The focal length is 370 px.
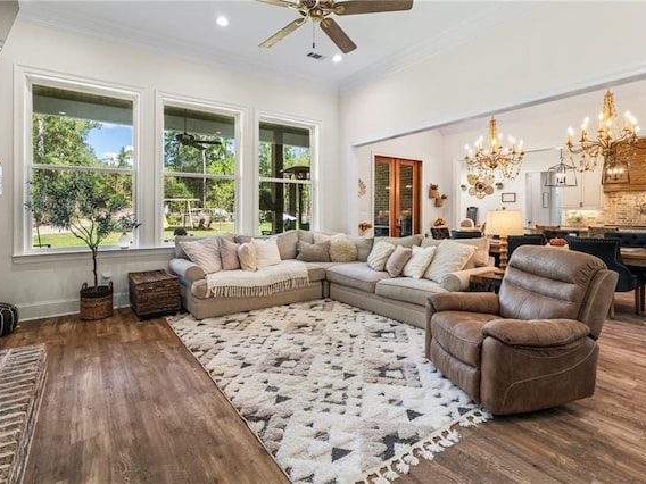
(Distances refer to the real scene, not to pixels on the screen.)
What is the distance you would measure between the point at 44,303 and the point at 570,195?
1057cm

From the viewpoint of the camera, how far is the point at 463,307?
2844 mm

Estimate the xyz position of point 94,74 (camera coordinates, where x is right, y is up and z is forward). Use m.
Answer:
(-2.81, 2.07, 4.45)

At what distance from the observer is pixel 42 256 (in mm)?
4208

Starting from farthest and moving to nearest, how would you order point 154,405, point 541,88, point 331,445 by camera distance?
point 541,88 → point 154,405 → point 331,445

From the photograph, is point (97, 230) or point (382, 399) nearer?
point (382, 399)

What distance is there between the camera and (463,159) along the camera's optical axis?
8960mm

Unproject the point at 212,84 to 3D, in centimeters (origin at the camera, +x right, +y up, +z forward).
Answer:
(-163, 231, 535)

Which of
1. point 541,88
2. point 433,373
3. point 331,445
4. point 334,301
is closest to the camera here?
point 331,445

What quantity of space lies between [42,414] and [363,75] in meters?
5.92

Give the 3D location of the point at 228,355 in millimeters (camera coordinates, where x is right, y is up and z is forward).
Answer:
(-822, -976, 3151)

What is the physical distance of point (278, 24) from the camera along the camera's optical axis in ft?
14.7

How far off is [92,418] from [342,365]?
1735 millimetres

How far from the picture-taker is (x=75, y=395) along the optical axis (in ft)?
7.99

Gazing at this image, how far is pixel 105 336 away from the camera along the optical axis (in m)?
3.62

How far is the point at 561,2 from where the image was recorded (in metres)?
3.69

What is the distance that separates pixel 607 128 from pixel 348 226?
12.8ft

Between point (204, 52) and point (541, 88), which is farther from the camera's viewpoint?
point (204, 52)

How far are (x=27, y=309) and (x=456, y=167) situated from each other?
28.1 ft

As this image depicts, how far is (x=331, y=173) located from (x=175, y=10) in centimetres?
345

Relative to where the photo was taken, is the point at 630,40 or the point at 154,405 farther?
the point at 630,40

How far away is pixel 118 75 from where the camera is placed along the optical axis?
4611 millimetres

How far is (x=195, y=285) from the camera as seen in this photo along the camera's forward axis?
4.14 meters
